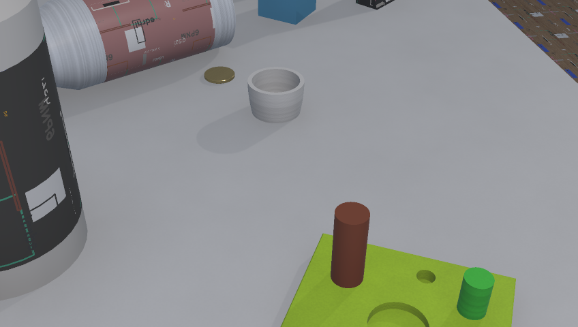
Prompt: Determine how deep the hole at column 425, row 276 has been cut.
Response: 5mm

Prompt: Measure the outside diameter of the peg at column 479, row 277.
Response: 11mm

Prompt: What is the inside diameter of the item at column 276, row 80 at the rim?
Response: 26mm

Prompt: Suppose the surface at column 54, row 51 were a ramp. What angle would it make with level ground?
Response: 70°

